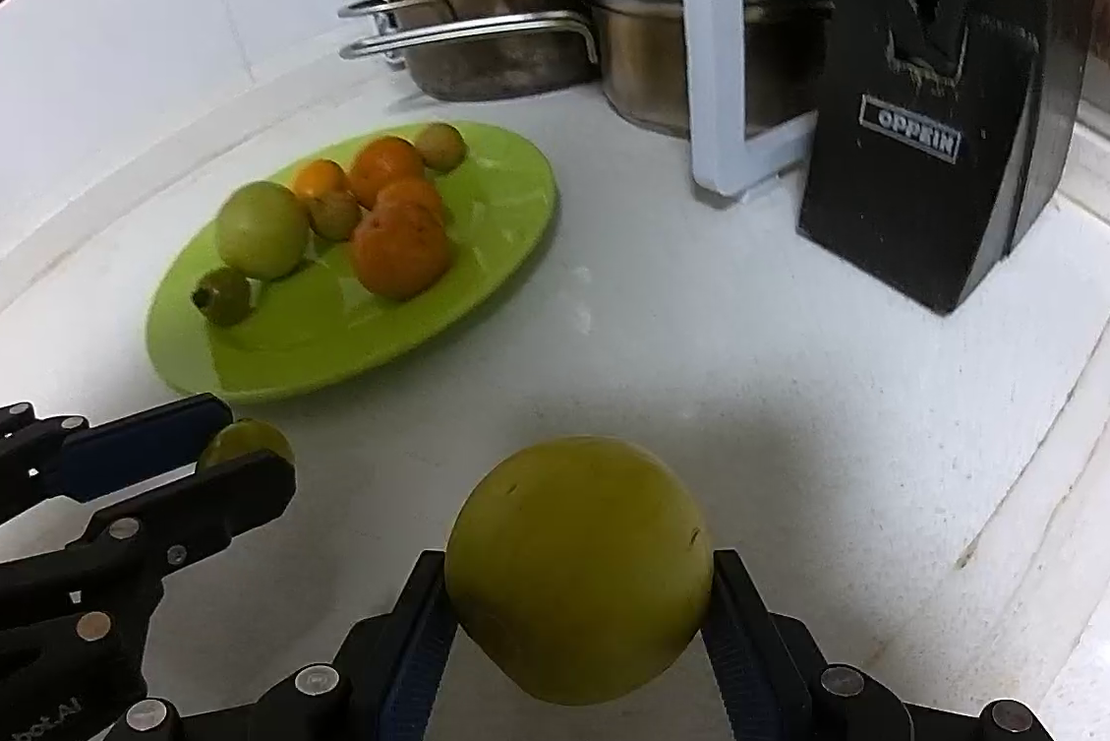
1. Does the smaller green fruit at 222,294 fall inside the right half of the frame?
no
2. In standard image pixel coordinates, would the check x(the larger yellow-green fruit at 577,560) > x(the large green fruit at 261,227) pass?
yes
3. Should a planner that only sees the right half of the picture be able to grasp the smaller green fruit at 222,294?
no
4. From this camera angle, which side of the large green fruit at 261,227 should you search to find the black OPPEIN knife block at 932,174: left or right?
right
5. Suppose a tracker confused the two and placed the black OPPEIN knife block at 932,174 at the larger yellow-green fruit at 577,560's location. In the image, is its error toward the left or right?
left
